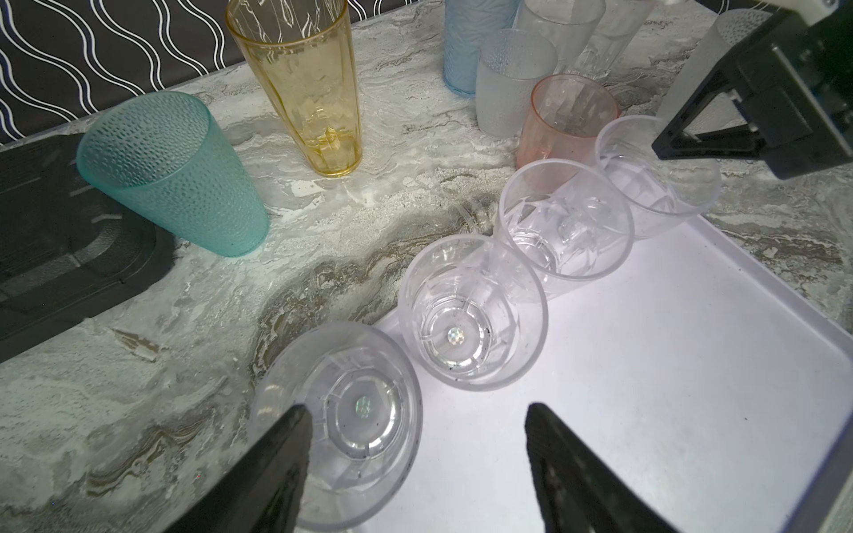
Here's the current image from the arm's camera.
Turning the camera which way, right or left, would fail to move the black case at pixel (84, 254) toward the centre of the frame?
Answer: Right
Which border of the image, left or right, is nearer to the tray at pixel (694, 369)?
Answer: Right
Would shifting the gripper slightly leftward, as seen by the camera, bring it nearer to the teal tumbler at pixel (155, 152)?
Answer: Yes
